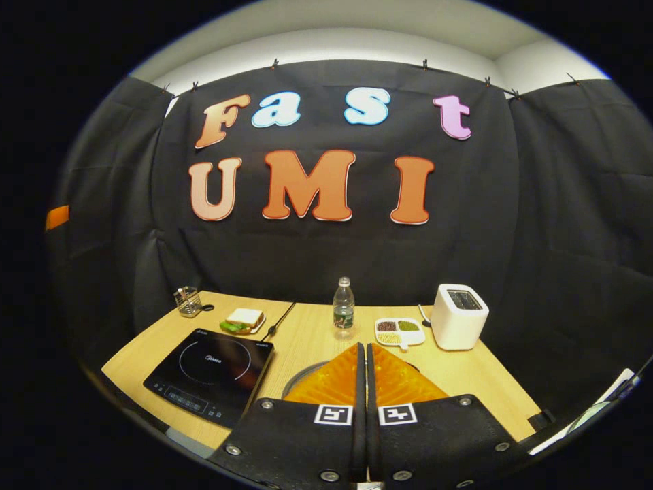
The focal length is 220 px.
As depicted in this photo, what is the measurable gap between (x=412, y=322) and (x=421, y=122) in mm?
874

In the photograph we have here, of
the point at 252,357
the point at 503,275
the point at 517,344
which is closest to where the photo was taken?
the point at 252,357

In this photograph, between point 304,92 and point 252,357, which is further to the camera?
point 304,92

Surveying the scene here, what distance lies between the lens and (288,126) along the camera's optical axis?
2.551 feet

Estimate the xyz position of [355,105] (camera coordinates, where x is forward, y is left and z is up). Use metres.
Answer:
(0.723, -0.090, 0.649)

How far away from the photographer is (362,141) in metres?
0.754

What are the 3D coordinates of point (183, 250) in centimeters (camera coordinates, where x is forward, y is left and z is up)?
(99.0, 76.5, -2.4)

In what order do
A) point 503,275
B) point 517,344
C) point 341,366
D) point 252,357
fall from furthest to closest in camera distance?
point 503,275 > point 517,344 > point 252,357 > point 341,366

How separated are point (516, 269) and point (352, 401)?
104.7 cm

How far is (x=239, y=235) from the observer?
0.900m

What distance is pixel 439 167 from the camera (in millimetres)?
740

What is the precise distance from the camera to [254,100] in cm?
76.3

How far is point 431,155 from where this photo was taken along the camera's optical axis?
73.3cm

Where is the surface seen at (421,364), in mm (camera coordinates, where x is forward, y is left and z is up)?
(441, -228, -346)

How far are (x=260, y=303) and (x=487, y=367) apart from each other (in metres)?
0.815

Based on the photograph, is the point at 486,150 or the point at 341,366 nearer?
the point at 341,366

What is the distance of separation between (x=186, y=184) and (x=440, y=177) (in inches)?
45.86

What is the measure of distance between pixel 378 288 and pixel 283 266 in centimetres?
41.0

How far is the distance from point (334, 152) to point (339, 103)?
0.866ft

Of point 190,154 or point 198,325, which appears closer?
point 198,325

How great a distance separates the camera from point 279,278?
916mm

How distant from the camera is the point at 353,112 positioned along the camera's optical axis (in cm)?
73.1

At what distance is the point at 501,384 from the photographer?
283 mm
